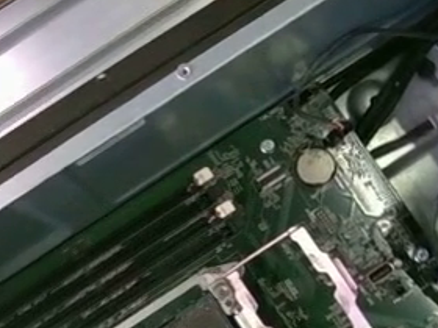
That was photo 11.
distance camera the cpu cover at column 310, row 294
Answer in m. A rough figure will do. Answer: Approximately 0.33 m
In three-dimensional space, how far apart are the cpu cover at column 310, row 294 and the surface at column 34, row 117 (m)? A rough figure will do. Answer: Approximately 0.19 m
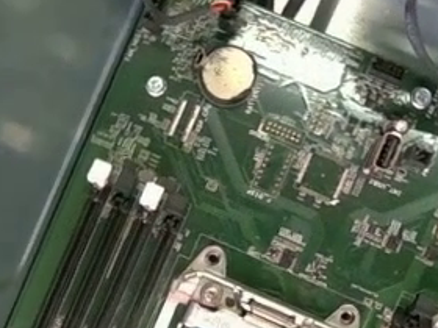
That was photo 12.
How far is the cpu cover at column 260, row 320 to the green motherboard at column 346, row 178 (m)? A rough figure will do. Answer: Approximately 0.06 m
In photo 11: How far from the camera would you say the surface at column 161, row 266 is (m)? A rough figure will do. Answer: Approximately 0.33 m
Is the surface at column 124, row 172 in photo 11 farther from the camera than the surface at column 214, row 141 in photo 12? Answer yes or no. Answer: Yes
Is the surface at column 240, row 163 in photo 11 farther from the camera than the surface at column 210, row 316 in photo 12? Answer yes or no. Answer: Yes
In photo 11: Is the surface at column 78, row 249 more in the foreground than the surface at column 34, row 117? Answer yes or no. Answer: No
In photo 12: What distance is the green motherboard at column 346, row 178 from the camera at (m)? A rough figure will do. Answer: Approximately 0.24 m
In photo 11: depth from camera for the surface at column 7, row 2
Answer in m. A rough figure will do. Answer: Approximately 0.37 m
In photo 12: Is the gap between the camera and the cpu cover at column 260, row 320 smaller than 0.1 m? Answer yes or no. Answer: No
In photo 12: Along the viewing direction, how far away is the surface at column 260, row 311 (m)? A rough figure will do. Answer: Approximately 0.23 m
